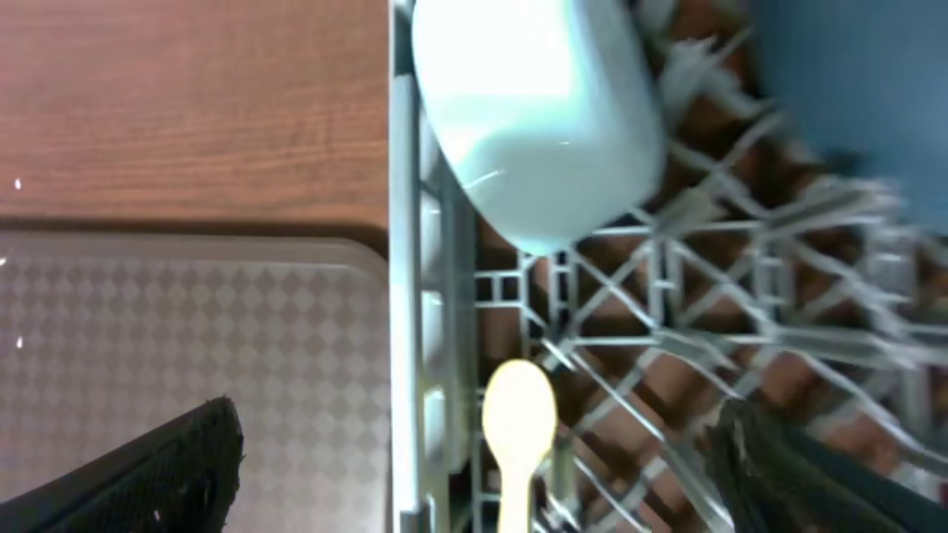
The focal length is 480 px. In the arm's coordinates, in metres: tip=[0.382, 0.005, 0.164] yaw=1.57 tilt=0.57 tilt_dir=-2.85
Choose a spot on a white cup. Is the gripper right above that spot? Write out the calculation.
White cup: pixel (538, 96)
Spot straight below the gripper: (520, 373)
Error right in the picture ≈ 0.013 m
Error up in the picture ≈ 0.092 m
Picture right, in the arm's axes = (cos(yaw), sin(yaw)) = (cos(1.57), sin(1.57)) = (0.001, 1.000)
Picture up, in the arm's axes = (-sin(yaw), cos(yaw)) = (-1.000, 0.001)
Move = error right * picture right + error up * picture up = 0.013 * (0.001, 1.000) + 0.092 * (-1.000, 0.001) = (-0.092, 0.013) m
Target = tip + move = (0.382, 0.005) + (-0.092, 0.013) = (0.290, 0.018) m
Distance to move = sqrt((-0.092)^2 + 0.013^2) = 0.093 m
Lined up (within 0.02 m)? 0.093 >= 0.02, so no
